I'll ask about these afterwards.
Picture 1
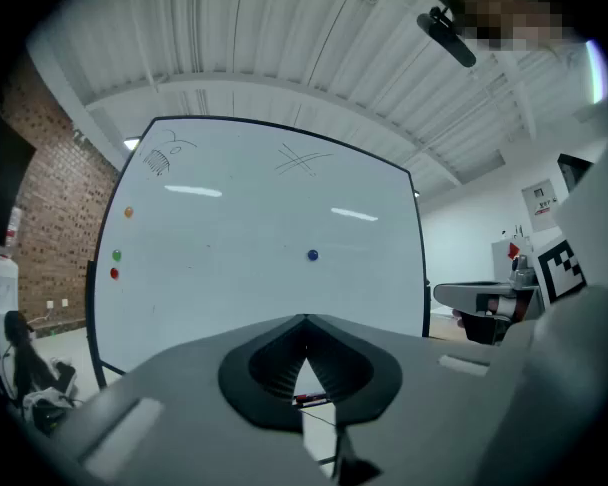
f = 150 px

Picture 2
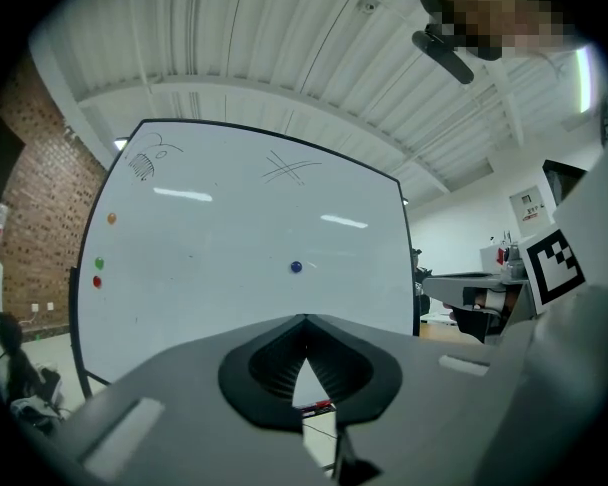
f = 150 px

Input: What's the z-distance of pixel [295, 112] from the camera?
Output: 1466mm
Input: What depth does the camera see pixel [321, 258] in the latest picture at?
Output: 429mm
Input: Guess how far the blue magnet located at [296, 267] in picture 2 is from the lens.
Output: 394mm
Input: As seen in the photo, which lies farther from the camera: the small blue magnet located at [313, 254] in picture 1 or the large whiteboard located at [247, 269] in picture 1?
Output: the small blue magnet
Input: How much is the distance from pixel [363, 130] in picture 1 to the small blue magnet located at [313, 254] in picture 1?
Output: 2212mm
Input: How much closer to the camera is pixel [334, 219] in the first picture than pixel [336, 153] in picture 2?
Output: 113mm
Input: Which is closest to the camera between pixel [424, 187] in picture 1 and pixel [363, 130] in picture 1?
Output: pixel [363, 130] in picture 1
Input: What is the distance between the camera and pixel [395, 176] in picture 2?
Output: 2498mm
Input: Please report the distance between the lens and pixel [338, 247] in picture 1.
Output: 442mm
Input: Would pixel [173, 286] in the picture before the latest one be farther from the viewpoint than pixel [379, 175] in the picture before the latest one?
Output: no
